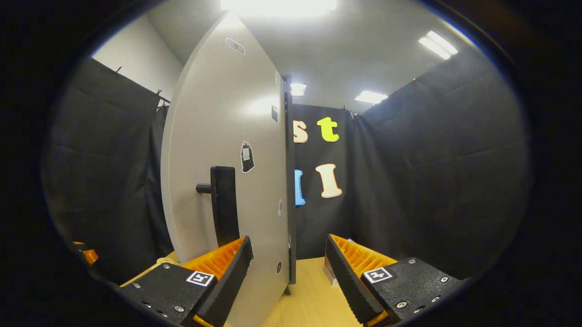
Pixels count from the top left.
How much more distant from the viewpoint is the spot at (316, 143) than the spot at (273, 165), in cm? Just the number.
93.4
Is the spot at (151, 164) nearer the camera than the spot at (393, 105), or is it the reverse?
spot at (151, 164)
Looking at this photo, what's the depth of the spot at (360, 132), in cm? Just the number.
124.4
